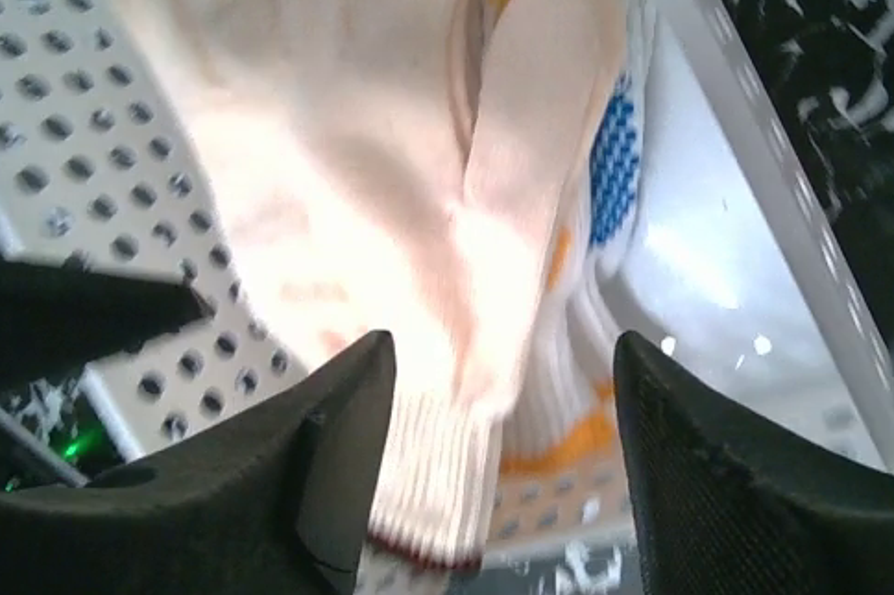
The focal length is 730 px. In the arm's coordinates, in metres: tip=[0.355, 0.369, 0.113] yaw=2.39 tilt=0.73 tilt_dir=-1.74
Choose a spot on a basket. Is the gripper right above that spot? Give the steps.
Basket: pixel (61, 141)
Where the gripper would land: (621, 254)
Gap right in the image ~ -0.177 m
Gap up in the image ~ 0.029 m
Image right, in the arm's axes = (cos(yaw), sin(yaw)) = (cos(2.39), sin(2.39)) = (-0.731, 0.683)
Image up, in the arm's axes = (-sin(yaw), cos(yaw)) = (-0.683, -0.731)
Move = gap right * image right + gap up * image up = -0.177 * (-0.731, 0.683) + 0.029 * (-0.683, -0.731) = (0.110, -0.142) m
Target = tip + move = (0.355, 0.369) + (0.110, -0.142) = (0.465, 0.227) m
Length of the move = sqrt(0.110**2 + (-0.142)**2) = 0.180 m
Lined up (within 0.02 m)? 0.180 >= 0.02, so no
